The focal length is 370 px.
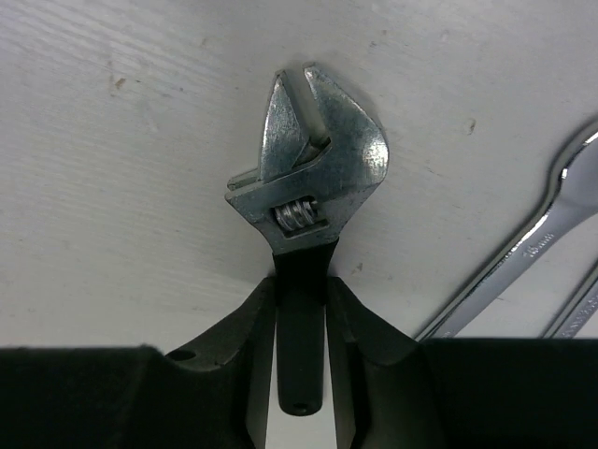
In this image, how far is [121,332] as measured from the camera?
0.553ft

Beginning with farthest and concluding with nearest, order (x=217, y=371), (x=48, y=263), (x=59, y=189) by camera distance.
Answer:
1. (x=48, y=263)
2. (x=59, y=189)
3. (x=217, y=371)

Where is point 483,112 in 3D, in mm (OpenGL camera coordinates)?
(52, 33, -105)

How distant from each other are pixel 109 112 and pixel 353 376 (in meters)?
0.096

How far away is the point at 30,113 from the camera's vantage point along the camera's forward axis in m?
0.104

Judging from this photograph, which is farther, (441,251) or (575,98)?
(441,251)

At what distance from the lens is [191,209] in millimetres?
126

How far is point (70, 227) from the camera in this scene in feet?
0.428

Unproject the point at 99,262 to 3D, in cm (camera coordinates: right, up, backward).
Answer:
(-7.9, -1.4, -14.1)

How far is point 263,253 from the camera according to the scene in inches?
5.45

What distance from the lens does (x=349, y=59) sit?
96mm

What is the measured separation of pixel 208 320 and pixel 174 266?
35 mm

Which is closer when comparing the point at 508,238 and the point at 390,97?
the point at 390,97

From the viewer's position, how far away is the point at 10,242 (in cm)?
13.5

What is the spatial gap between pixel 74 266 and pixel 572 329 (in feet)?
0.709

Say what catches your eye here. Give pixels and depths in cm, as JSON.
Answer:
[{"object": "silver adjustable wrench", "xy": [313, 159], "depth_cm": 10.9}]

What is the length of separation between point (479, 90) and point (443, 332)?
10.9 centimetres

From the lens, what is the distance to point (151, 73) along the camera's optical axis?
98 mm
